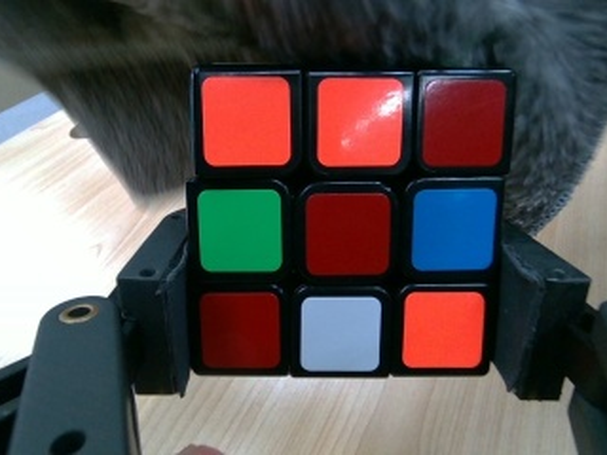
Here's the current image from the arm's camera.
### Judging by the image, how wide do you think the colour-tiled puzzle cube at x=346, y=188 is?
I'd say 6.2 cm.

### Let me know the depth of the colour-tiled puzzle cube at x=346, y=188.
About 8.0 cm from the camera.

